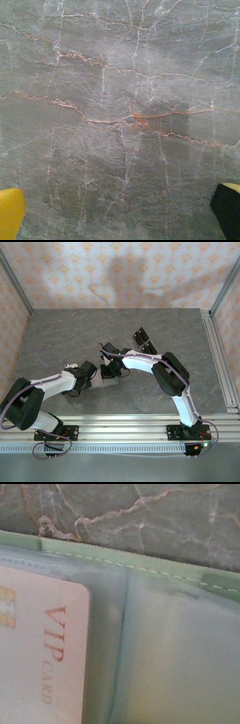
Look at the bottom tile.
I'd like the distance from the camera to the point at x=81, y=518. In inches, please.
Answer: 3.3 inches.
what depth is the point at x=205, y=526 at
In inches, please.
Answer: 2.8 inches.
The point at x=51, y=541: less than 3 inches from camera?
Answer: Nope.
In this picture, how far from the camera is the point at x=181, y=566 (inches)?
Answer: 2.9 inches.
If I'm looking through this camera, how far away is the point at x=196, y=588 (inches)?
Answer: 2.9 inches.
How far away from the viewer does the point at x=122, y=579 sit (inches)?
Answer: 3.2 inches.
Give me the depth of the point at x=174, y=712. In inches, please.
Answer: 3.2 inches.
